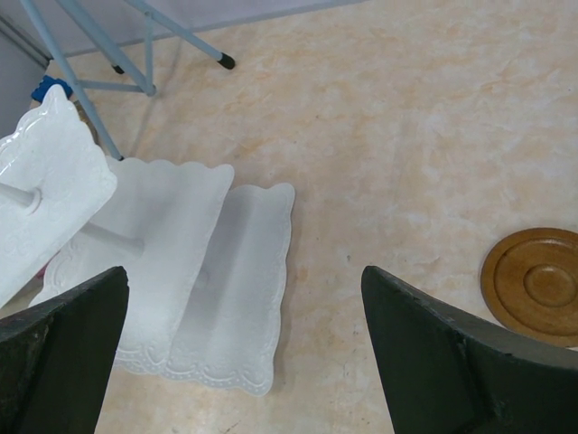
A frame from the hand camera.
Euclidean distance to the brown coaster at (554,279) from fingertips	348 mm.
